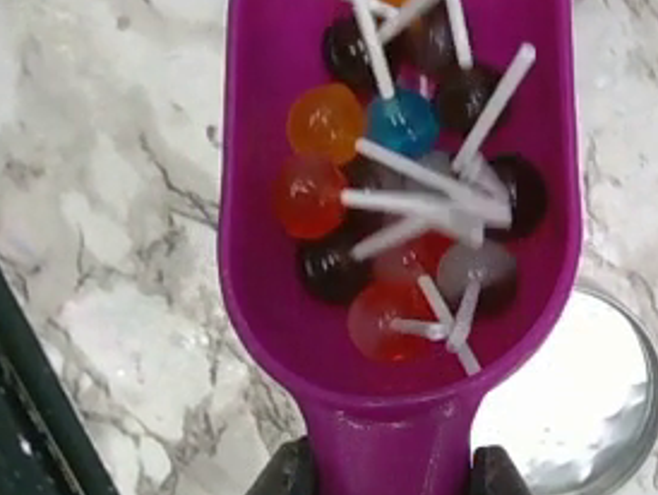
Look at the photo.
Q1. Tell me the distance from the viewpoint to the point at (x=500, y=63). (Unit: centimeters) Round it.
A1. 17 cm

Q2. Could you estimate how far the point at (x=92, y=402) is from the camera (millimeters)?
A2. 331 mm

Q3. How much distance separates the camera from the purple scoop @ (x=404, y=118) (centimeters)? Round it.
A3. 17 cm

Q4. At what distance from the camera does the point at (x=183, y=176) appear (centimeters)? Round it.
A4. 32 cm

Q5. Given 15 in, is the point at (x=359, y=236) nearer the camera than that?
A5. yes

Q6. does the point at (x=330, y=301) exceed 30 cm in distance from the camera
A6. no

